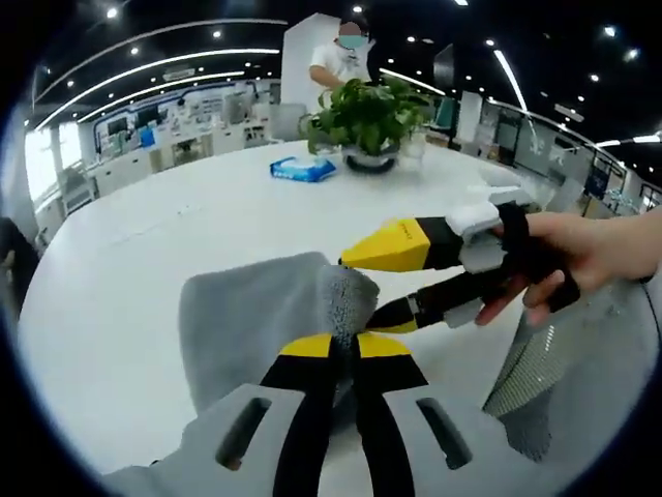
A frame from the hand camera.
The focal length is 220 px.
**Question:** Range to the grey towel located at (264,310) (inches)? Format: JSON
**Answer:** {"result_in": 7}

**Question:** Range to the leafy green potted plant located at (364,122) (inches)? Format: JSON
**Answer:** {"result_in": 20}

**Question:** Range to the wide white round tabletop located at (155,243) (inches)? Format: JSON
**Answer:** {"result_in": 12}

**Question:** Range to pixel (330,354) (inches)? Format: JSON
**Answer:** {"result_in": 4}

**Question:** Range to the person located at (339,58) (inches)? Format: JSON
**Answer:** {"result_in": 44}

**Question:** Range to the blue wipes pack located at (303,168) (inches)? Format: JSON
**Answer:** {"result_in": 22}

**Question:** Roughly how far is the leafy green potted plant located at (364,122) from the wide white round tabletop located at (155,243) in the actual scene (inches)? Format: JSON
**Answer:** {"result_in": 22}

